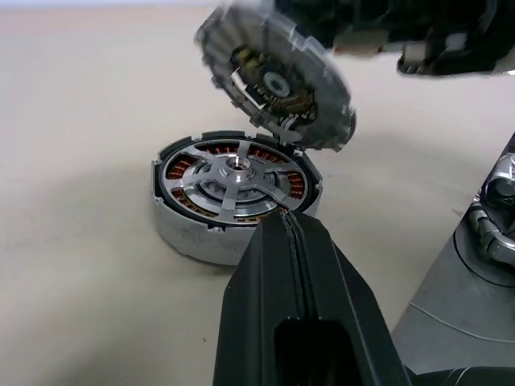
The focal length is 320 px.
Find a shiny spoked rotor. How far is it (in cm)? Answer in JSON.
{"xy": [222, 181], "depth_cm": 17.0}
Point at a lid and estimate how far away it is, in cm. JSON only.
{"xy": [278, 75], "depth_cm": 12.6}
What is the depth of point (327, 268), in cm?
6.6
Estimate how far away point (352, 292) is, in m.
0.065
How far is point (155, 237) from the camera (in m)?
0.172
